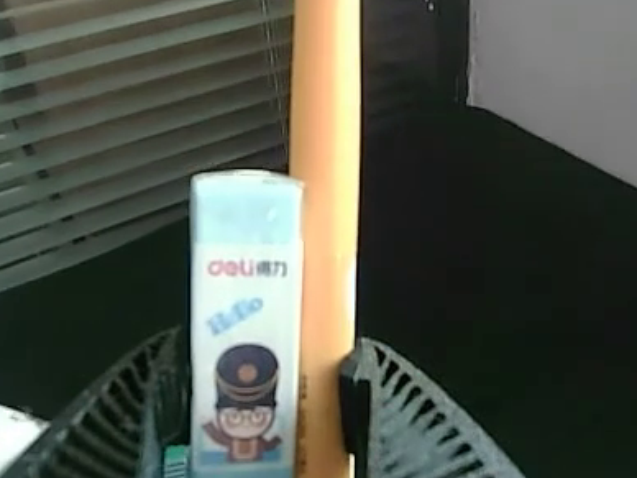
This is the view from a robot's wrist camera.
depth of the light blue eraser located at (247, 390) Around 119mm
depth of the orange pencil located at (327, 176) Around 124mm
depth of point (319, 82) Around 124mm
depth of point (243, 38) Around 664mm
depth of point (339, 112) Around 124mm
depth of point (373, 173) Around 734mm
